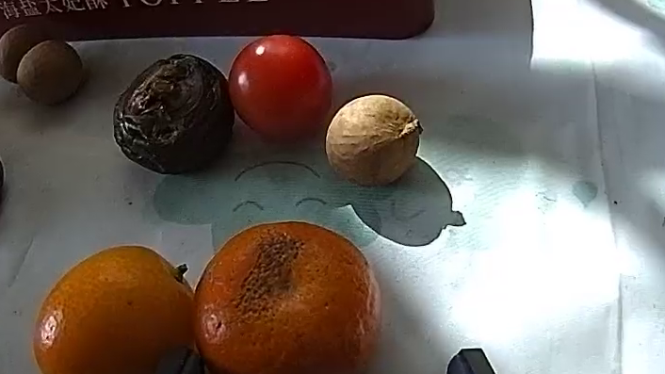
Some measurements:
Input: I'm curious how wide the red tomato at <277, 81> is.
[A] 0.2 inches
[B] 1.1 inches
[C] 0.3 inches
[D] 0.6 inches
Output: [B] 1.1 inches
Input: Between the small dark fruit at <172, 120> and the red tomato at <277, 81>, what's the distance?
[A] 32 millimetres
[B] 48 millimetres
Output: [A] 32 millimetres
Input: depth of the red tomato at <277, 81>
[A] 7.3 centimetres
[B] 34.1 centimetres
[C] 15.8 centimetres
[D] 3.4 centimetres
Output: [C] 15.8 centimetres
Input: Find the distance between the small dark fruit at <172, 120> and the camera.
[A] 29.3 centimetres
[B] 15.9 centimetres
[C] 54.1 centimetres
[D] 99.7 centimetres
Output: [B] 15.9 centimetres
